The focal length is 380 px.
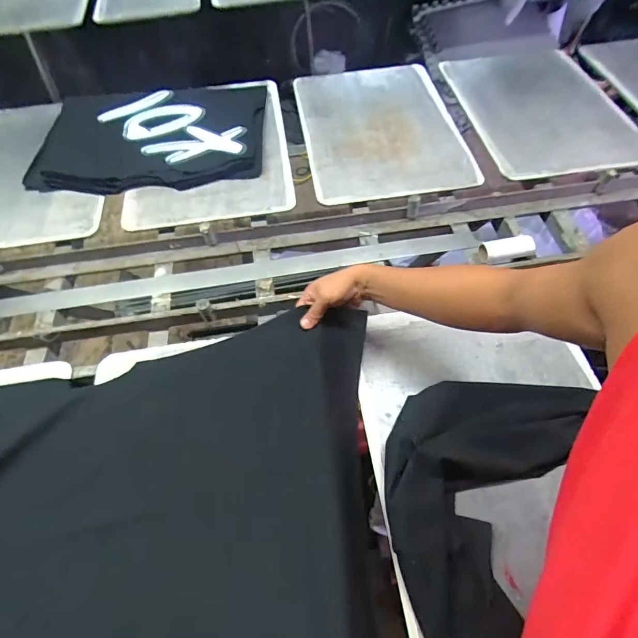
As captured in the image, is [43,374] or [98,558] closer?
[98,558]

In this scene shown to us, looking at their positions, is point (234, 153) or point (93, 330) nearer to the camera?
point (93, 330)

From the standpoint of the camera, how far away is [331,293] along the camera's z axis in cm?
58.5

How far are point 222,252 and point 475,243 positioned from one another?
0.57 meters

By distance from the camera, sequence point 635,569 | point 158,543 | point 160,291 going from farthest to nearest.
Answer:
point 160,291 > point 158,543 > point 635,569

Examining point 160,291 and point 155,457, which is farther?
point 160,291

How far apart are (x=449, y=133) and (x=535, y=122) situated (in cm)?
27.7

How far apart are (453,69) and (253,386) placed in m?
1.21

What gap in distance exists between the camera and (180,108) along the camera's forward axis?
107.1 cm

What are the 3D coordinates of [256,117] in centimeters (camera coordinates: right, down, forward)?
(-17.5, -56.3, 105.1)

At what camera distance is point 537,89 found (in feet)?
3.95

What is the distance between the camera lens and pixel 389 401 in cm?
63.8

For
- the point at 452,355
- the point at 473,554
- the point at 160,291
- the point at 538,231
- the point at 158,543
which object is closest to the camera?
the point at 473,554

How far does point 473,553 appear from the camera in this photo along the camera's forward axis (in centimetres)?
51.3

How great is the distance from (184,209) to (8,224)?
439mm

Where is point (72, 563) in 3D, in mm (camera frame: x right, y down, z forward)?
(-352, 350, 538)

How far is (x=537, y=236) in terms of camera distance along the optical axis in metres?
1.57

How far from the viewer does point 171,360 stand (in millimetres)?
670

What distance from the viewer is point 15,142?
0.98m

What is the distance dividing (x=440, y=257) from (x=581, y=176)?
0.43 metres

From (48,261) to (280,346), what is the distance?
58.4cm

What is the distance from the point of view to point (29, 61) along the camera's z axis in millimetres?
1899

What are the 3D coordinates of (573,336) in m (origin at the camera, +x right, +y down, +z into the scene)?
(0.262, 0.018, 0.388)
